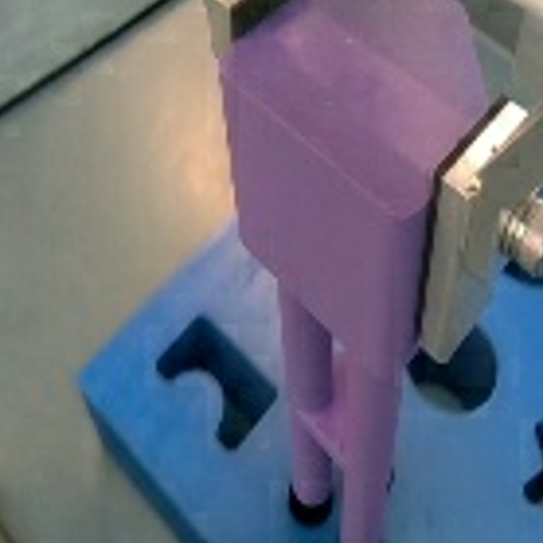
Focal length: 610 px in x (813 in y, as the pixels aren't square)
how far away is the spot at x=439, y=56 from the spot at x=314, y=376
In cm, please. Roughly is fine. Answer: Approximately 8 cm.
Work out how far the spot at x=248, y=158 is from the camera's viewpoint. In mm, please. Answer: About 136 mm.
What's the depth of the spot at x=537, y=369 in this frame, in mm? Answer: It's about 266 mm away.
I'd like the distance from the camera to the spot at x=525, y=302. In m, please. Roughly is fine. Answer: It's about 0.28 m away.
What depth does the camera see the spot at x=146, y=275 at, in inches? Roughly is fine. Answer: About 14 in from the camera.
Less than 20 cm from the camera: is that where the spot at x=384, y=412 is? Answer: Yes.
